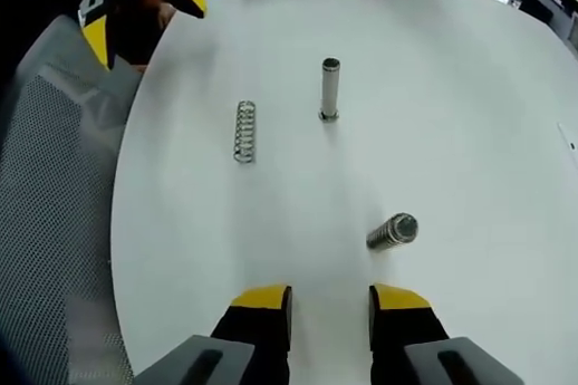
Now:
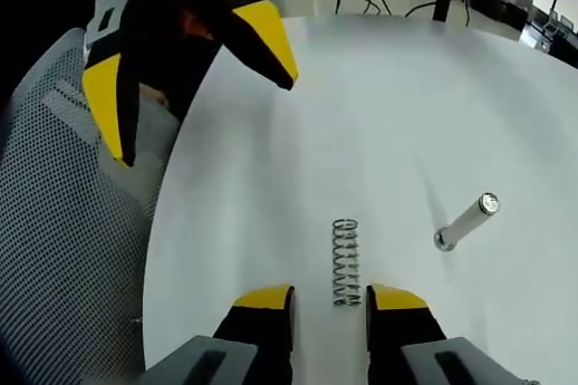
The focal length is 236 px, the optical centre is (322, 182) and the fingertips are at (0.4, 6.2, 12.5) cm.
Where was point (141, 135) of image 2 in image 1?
[114, 86]
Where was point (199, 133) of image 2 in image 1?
[155, 79]
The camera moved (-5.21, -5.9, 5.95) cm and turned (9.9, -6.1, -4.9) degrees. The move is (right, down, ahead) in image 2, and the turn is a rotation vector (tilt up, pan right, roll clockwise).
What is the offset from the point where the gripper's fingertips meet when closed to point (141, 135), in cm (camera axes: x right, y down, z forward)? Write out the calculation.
Same point in image 1: (114, 86)
Lens distortion: too large to triangulate
Estimated depth ≈ 17.9 cm
Right of the camera ≈ -18.0 cm
Down from the camera ≈ -4.6 cm
From the fingertips = (right, down, depth) − fingertips = (-18.0, -4.6, 17.9) − (0.4, 6.2, 12.5) = (-18.4, -10.8, 5.4) cm
If I closed now, would that point be between the fingertips? no
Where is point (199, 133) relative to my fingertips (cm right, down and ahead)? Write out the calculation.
Same point in image 1: (155, 79)
Lens distortion: too large to triangulate
Estimated depth ≈ 20.1 cm
Right of the camera ≈ -11.9 cm
Down from the camera ≈ -4.7 cm
From the fingertips = (right, down, depth) − fingertips = (-11.9, -4.7, 20.1) − (0.4, 6.2, 12.5) = (-12.3, -10.9, 7.6) cm
If I closed now, would that point be between the fingertips? no
